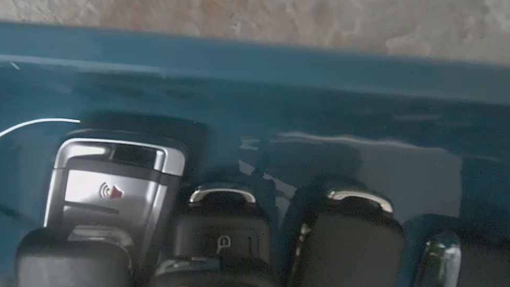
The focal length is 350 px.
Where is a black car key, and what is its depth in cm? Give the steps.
Position in the image: (220, 225)
Opposite edges: (173, 219), (269, 224)
Size in the image = sqrt((269 - 173)^2 + (224 - 219)^2) = 96 px
Real size ≈ 3.1 cm
Depth = focal length * real size / size in the image = 350 * 3.1 / 96 = 11.3 cm
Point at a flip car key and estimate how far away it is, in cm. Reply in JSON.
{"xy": [347, 265], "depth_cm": 11.4}
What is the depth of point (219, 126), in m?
0.120
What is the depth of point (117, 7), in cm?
12.1
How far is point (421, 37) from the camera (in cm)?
12.3
